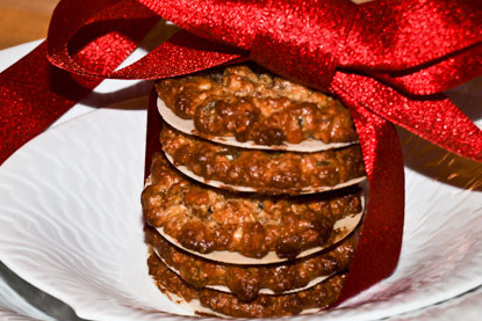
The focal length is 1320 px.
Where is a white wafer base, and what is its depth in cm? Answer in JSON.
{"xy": [272, 257], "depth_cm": 40.0}
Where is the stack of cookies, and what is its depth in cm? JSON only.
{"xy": [251, 196], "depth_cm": 40.8}
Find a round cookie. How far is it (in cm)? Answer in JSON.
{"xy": [245, 218], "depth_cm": 40.3}
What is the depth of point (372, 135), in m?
0.396
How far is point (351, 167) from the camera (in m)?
0.401
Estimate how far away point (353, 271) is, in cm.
41.0
